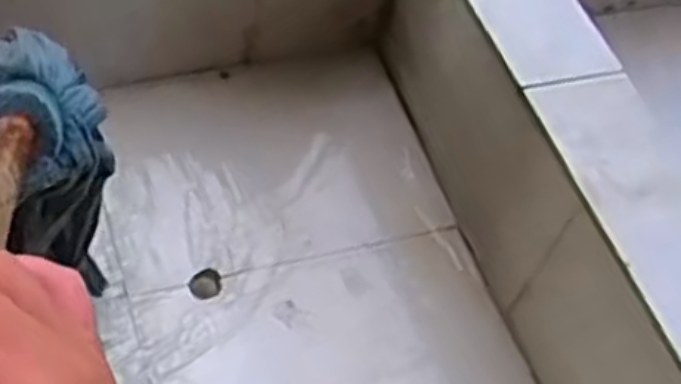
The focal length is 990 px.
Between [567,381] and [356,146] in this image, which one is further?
[356,146]

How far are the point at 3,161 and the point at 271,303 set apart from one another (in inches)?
14.78

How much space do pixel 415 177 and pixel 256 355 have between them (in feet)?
0.747

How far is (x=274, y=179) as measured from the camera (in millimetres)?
893

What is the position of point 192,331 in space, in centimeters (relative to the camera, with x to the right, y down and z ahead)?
(-11.9, 11.1, 79.5)

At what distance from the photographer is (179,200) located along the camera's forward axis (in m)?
0.858

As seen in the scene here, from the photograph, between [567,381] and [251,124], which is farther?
[251,124]

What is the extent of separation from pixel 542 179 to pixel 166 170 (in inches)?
12.57

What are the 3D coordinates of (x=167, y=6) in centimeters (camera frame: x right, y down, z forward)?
(-14.6, -15.7, 81.9)

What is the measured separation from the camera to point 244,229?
85.8 centimetres

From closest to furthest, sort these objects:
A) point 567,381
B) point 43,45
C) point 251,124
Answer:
point 43,45 < point 567,381 < point 251,124

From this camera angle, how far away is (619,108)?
75.9 centimetres

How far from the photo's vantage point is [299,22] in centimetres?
93.9

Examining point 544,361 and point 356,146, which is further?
point 356,146

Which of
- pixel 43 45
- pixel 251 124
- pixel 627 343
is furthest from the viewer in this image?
pixel 251 124

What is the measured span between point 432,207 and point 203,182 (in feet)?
0.660

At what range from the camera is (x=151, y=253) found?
0.825m

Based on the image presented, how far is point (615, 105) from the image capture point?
0.759 meters

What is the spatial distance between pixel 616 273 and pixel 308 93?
36.5 cm

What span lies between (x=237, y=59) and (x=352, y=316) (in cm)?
25.9

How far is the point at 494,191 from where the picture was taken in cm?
81.5

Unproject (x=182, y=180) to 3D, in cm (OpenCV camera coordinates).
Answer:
(-14.0, -0.9, 86.7)

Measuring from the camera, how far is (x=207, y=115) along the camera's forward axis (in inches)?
35.69
